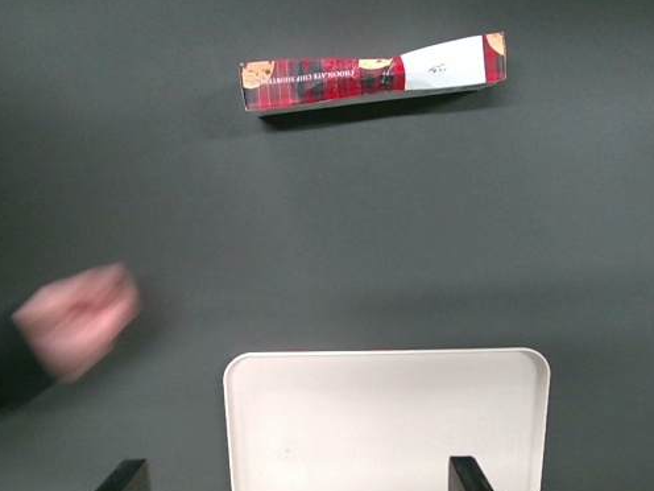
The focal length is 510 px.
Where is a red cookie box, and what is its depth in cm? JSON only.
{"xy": [371, 71], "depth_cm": 44.9}
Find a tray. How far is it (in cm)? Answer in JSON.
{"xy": [303, 420], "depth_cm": 58.2}
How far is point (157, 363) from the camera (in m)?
0.56
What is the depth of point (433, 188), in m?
0.52
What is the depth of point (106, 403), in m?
0.57
